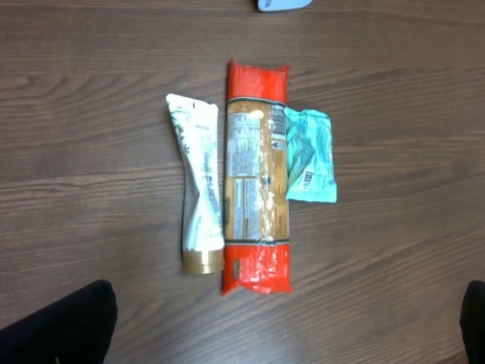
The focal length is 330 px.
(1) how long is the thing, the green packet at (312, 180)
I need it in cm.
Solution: Measured end to end, the green packet at (312, 180) is approximately 12.3 cm.
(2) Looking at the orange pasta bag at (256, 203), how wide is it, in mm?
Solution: The true width of the orange pasta bag at (256, 203) is 79 mm.
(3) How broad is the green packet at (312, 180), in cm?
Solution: The width across the green packet at (312, 180) works out to 6.0 cm.
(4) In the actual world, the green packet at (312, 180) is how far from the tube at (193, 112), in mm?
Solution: In the real scene, the green packet at (312, 180) and the tube at (193, 112) are separated by 174 mm, point to point.
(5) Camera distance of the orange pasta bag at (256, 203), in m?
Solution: The camera sees the orange pasta bag at (256, 203) at a depth of 0.405 m.
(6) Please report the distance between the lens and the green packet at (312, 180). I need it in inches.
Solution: The green packet at (312, 180) lies at roughly 17.2 in from the camera.
